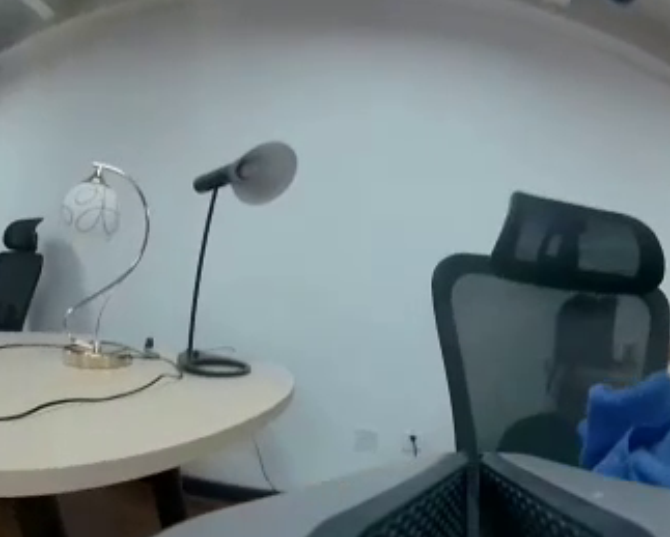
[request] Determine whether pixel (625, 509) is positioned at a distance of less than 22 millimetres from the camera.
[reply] No.
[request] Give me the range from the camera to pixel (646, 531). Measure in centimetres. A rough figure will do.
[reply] 3 centimetres, roughly.
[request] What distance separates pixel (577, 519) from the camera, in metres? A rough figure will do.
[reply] Maybe 0.04 metres.
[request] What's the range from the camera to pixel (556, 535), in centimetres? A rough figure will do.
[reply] That's 4 centimetres.
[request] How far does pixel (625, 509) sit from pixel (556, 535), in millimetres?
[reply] Roughly 19 millimetres.
